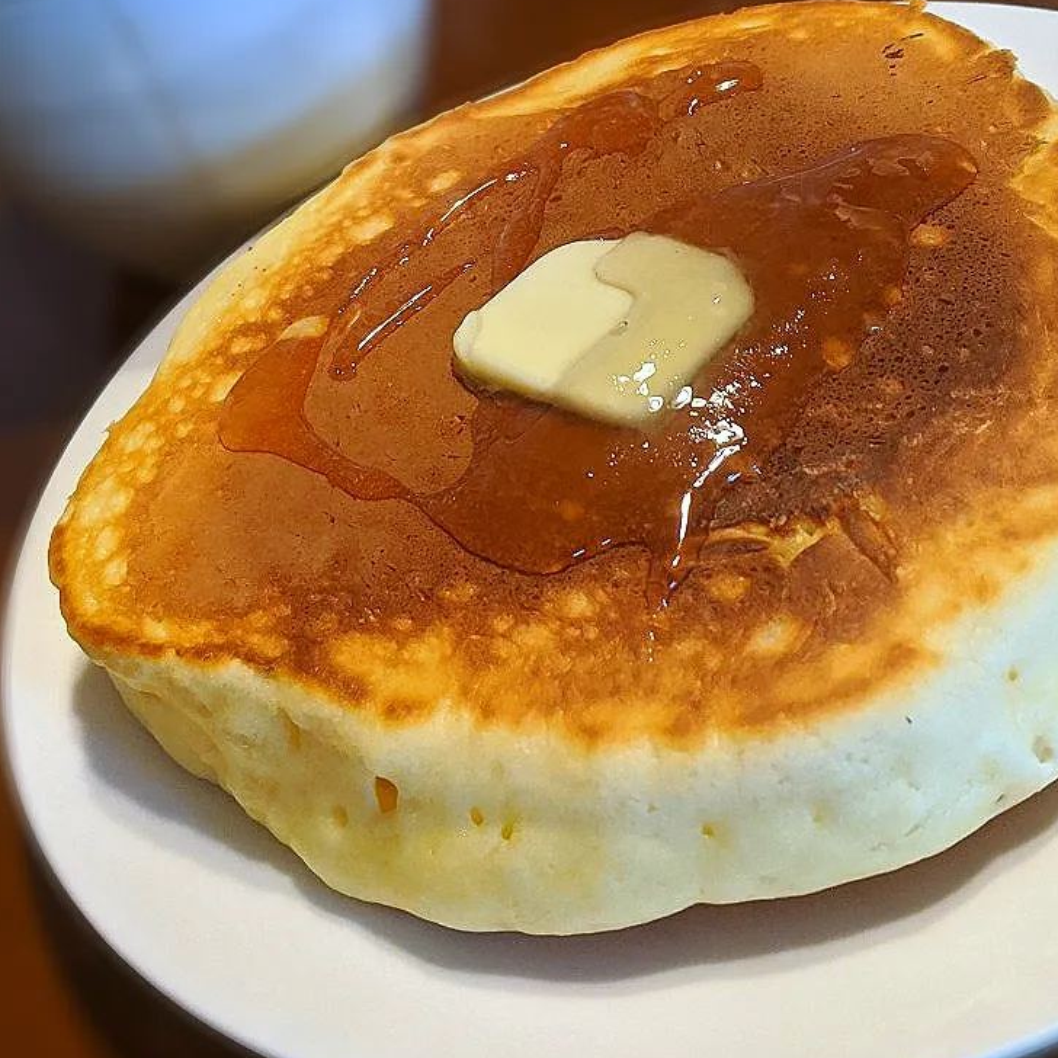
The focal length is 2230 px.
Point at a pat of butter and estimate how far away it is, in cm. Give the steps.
Position in the image: (606, 324)
Edges: (457, 356), (752, 294)
Span in pixels = √((752 − 457)² + (356 − 294)²) = 301 px
Actual span ≈ 3.6 cm
Depth = focal length × actual span / span in pixels = 2230 × 3.6 / 301 = 26.7 cm
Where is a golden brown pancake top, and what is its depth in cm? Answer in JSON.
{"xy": [768, 544], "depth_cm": 25.0}
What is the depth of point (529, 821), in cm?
24.3
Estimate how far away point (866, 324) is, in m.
0.262
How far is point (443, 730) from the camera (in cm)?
24.6
